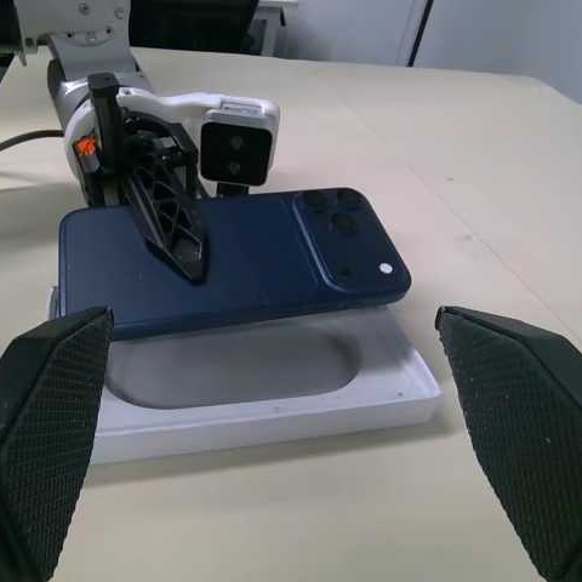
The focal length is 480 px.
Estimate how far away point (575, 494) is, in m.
0.061
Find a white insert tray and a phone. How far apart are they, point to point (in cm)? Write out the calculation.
White insert tray: pixel (341, 372), depth ≈ 23.0 cm
Phone: pixel (290, 254), depth ≈ 20.9 cm
Difference across the image ≈ 6.2 cm
Depth difference = 23.0 − 20.9 = 2.1 cm
Total distance = √(difference across the image² + depth difference²) = √(6.2² + 2.1²) = 6.5 cm
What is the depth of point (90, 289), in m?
0.191
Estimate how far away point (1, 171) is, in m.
0.368
